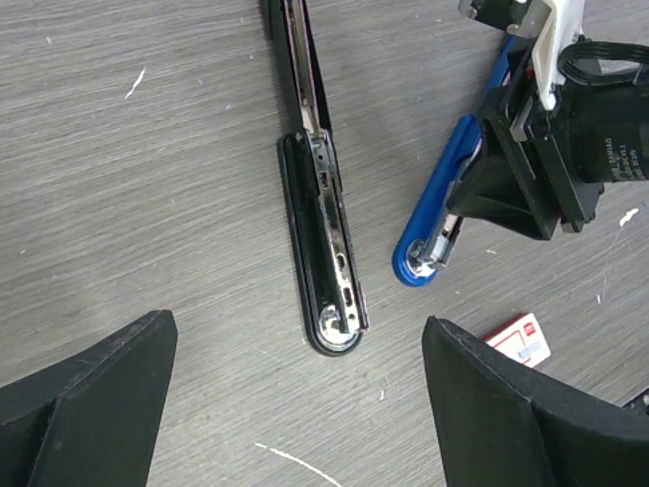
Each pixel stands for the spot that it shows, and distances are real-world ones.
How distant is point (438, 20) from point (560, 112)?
8.57 inches

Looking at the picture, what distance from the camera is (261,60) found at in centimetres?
37.6

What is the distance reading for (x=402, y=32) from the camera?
43.0 cm

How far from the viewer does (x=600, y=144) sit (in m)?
0.267

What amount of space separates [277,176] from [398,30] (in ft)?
0.550

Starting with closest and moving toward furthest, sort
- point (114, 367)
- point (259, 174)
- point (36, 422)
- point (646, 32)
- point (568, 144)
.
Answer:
point (36, 422) → point (114, 367) → point (568, 144) → point (259, 174) → point (646, 32)

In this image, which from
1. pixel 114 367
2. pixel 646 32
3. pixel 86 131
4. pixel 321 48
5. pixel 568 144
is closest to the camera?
pixel 114 367

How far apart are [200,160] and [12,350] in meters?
0.161

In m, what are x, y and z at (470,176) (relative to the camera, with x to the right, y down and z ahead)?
(0.093, -0.042, 0.340)

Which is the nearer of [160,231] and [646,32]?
[160,231]

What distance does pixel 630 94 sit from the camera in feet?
0.841

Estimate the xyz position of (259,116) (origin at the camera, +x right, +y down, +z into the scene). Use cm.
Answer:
(-4.6, -8.9, 36.9)

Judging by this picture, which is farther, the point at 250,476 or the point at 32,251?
the point at 250,476

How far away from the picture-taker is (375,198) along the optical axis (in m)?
0.397

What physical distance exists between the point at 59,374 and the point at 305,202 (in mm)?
271

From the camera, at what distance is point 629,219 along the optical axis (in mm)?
507

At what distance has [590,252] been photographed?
0.480 meters

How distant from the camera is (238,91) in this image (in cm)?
36.6

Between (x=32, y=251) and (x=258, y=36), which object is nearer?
(x=32, y=251)

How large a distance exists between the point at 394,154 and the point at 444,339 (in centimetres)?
29.8

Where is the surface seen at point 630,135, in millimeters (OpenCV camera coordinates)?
(146, -51, 255)

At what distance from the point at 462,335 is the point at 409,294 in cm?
27.6

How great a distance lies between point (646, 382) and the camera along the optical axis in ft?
1.592
